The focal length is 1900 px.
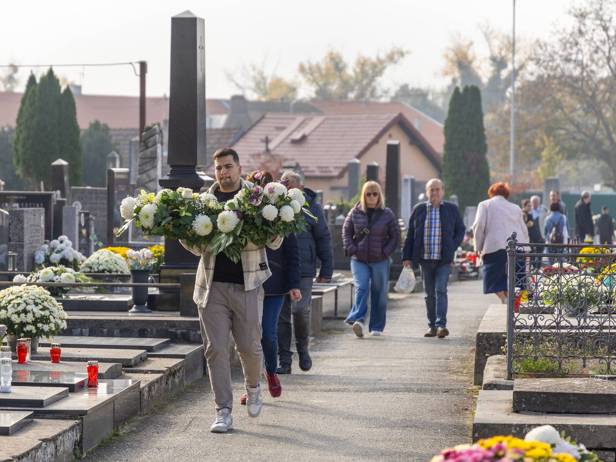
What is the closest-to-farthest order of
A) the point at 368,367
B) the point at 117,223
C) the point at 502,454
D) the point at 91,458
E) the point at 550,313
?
the point at 502,454, the point at 91,458, the point at 550,313, the point at 368,367, the point at 117,223

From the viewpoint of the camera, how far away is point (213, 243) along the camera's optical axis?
12.1 m

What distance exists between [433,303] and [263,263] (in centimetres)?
942

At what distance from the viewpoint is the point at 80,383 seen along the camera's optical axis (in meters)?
12.4

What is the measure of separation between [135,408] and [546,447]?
712 centimetres

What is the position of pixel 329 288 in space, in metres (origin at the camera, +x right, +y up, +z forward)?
(0.28, -0.77, 25.34)

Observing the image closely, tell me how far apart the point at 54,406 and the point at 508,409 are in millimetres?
2743

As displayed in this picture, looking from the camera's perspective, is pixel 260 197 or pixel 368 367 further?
pixel 368 367

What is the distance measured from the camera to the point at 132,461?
11.0 m

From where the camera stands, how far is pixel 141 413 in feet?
43.5

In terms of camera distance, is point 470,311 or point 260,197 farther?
point 470,311

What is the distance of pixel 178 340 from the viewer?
17.1 m

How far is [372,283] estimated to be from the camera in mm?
21575

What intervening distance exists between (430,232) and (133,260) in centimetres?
396

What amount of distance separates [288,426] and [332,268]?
4396mm

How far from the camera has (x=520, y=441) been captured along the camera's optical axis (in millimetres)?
6317

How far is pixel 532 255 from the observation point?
13.3m

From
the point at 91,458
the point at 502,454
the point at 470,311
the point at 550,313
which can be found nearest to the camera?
the point at 502,454

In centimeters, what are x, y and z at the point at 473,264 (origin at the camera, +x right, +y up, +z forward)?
(391, -80, 4486)

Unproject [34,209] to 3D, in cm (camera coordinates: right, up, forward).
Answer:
(-410, 32, 2844)

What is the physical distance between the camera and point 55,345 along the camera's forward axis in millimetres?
14126

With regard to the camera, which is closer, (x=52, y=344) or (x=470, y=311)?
(x=52, y=344)

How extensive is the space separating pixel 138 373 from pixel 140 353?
0.79 metres
